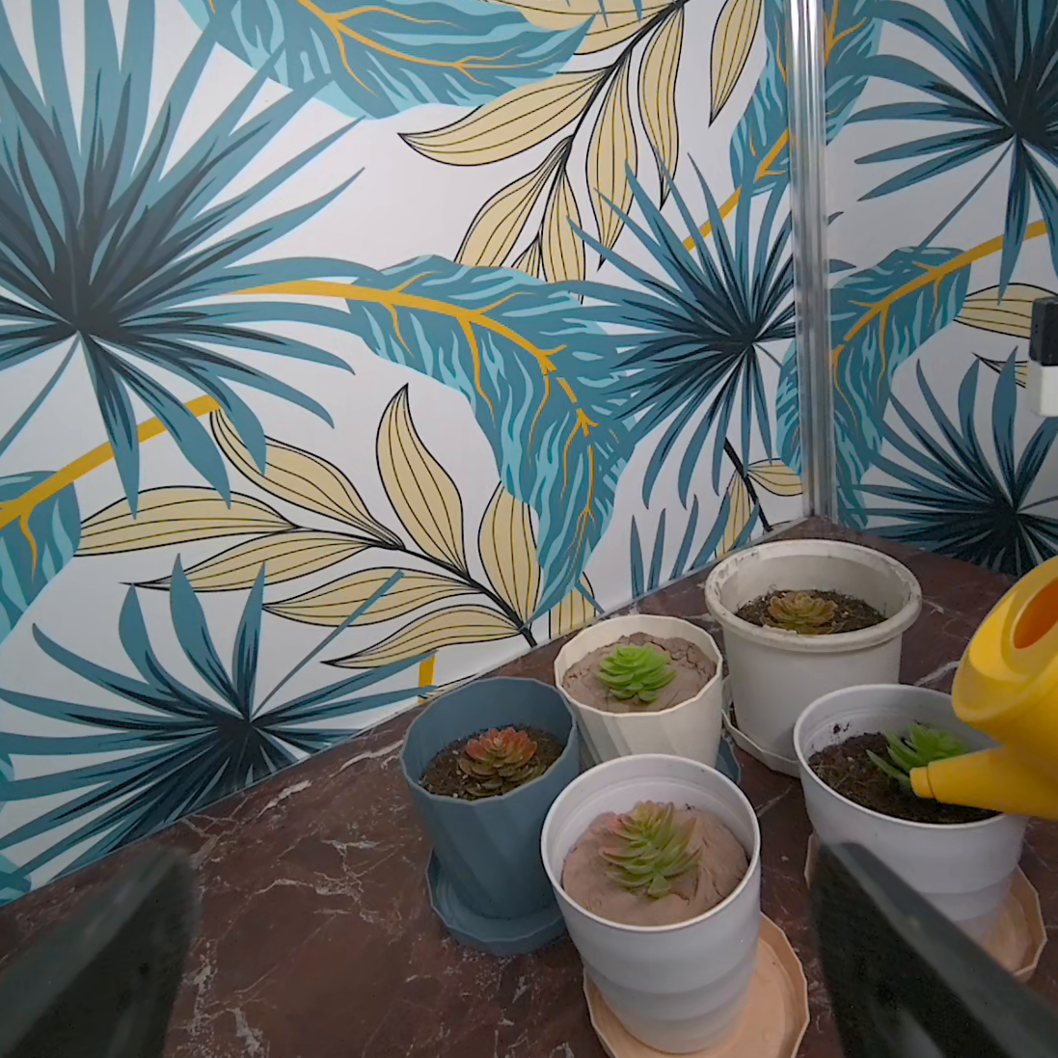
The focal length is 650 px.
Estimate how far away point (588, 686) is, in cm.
55.0
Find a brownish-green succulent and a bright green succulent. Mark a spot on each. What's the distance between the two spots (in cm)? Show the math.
Brownish-green succulent: at (497, 761), depth ≈ 49.7 cm
Bright green succulent: at (651, 857), depth ≈ 39.7 cm
Offset in the image plane ≈ 9.6 cm
Depth offset = 49.7 − 39.7 = 10.0 cm
Distance = √(offset in the image plane² + depth offset²) = √(9.6² + 10.0²) = 13.9 cm
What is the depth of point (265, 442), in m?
0.669
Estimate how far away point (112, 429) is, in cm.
60.5
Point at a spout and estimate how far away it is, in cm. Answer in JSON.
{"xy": [986, 777], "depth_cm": 33.8}
